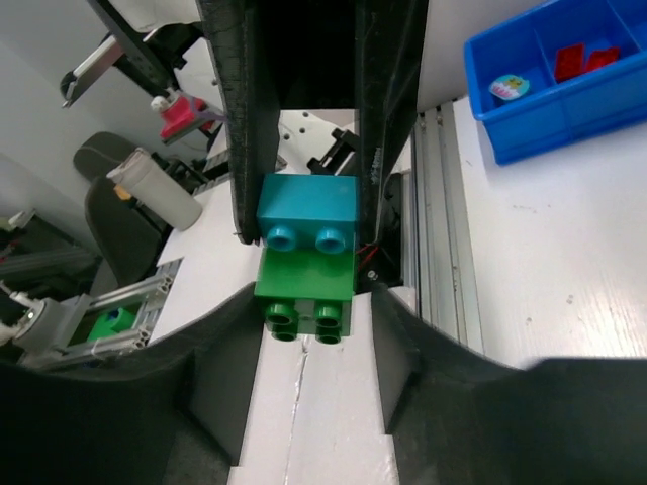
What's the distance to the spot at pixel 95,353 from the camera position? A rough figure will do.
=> approximately 74 centimeters
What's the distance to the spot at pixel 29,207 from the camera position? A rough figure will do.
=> approximately 241 centimeters
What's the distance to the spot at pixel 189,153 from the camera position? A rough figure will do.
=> approximately 252 centimeters
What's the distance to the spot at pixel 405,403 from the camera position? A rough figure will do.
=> approximately 8 centimeters
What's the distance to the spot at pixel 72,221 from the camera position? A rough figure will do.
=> approximately 254 centimeters
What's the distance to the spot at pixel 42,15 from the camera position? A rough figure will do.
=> approximately 208 centimeters
